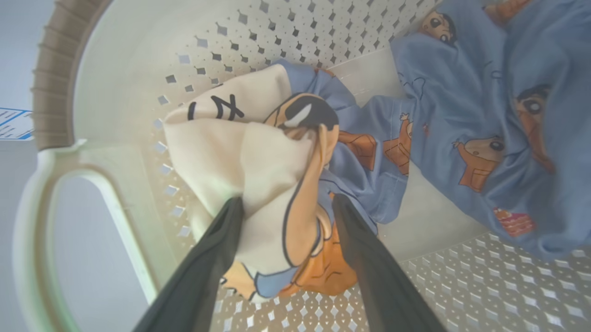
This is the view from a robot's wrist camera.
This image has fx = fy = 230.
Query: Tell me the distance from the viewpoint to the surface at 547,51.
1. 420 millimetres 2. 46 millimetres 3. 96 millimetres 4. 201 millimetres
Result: 3.
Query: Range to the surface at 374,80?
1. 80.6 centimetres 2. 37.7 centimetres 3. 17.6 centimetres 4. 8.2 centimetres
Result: 3.
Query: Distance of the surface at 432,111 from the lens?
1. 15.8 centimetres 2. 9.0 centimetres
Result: 1.
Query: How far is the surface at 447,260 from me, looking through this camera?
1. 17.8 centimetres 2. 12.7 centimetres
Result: 1.
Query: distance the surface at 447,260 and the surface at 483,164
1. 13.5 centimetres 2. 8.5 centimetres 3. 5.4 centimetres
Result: 2.
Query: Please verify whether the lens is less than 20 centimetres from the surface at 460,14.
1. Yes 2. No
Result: 1.
